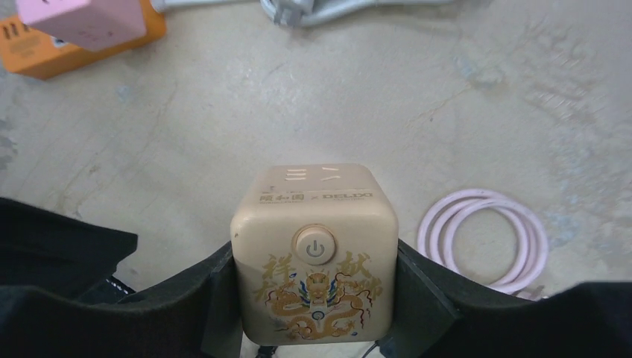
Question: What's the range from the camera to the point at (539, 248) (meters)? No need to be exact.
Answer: 0.28 m

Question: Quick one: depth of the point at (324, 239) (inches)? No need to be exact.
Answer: 4 in

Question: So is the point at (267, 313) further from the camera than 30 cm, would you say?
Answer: no

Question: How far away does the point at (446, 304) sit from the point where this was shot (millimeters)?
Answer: 67 mm

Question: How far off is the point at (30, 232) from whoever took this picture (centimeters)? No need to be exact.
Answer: 18 cm

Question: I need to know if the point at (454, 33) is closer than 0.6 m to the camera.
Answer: yes

